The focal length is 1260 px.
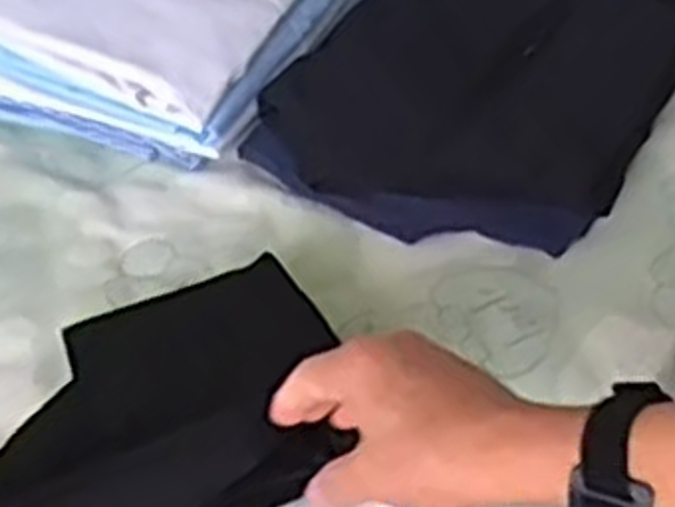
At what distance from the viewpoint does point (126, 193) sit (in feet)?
3.035

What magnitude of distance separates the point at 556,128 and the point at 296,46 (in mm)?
229

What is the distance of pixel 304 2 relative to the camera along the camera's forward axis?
0.992m

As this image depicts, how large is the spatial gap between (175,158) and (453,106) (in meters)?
0.214

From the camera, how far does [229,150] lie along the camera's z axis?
36.62 inches

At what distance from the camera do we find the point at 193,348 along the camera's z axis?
0.761 m

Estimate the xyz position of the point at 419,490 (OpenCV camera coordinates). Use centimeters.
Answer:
(3.6, 10.3, 54.8)

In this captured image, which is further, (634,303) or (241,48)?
(241,48)

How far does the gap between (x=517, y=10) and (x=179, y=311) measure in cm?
35.6

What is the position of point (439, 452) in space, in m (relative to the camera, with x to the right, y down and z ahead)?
(0.045, 0.086, 0.547)

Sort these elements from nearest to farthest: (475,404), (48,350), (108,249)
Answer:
(475,404) → (48,350) → (108,249)

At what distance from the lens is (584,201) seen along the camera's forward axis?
33.96 inches

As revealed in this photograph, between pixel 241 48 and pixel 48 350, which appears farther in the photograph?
pixel 241 48

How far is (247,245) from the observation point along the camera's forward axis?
0.865 metres

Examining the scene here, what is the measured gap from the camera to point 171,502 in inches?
26.42

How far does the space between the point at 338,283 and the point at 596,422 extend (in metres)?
0.351

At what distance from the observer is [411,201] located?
882mm

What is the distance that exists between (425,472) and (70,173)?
0.480 metres

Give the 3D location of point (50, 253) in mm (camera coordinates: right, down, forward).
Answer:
(-195, 0, 880)

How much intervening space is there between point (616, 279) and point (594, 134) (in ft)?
0.416

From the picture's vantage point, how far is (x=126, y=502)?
0.672 m

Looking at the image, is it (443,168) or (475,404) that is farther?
(443,168)

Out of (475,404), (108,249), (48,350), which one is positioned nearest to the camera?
(475,404)
